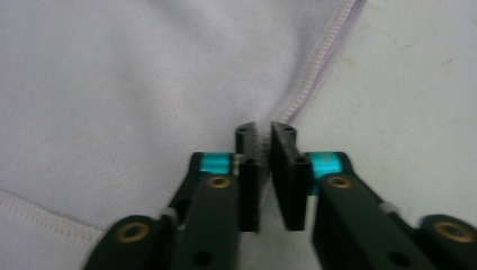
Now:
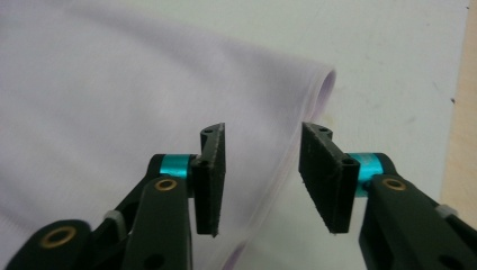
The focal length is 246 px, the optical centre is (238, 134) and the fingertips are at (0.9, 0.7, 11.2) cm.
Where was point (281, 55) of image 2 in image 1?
out of view
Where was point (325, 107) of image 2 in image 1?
[346, 47]
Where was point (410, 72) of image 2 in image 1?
[445, 8]
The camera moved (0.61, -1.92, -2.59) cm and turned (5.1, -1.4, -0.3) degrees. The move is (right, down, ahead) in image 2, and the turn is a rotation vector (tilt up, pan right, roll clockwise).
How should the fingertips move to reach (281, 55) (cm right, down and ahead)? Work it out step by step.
Same point in image 1: out of view, so can't triangulate
Depth by eye ≈ 19.8 cm
Right of the camera = (x - centre x) * depth / focal length = (281 - 238) * 19.8 / 246 = 3.5 cm
Down from the camera = (y - centre y) * depth / focal length = (55 - 134) * 19.8 / 246 = -6.4 cm
Offset = (right, down, depth) - fingertips = (3.5, -6.4, 19.8) - (0.9, 0.7, 11.2) = (2.6, -7.1, 8.6) cm
Between the fingers? no
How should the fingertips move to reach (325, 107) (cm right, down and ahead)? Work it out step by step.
Same point in image 1: (346, 47)
Lens distortion: small
Corrected for the turn = (346, 47) rotated by (-5.1, 1.4, 0.3) degrees = (351, 71)
Disparity in y = 71 - 107 = -36 px
Pixels from centre = 71 - 134 = -63 px
Depth = (focal length * move down - pixels from centre * move ahead) / disparity = (246 * (-1.92) - (-63) * (-2.59)) / (-36) = (-472.32 - 163.17) / (-36) = -635.49 / (-36) = 17.7 cm
Right of the camera = (x - centre x) * depth / focal length = (325 - 238) * 17.7 / 246 = 6.3 cm
Down from the camera = (y - centre y) * depth / focal length = (107 - 134) * 17.7 / 246 = -1.9 cm
Offset = (right, down, depth) - fingertips = (6.3, -1.9, 17.7) - (0.9, 0.7, 11.2) = (5.4, -2.6, 6.5) cm
Between the fingers? no
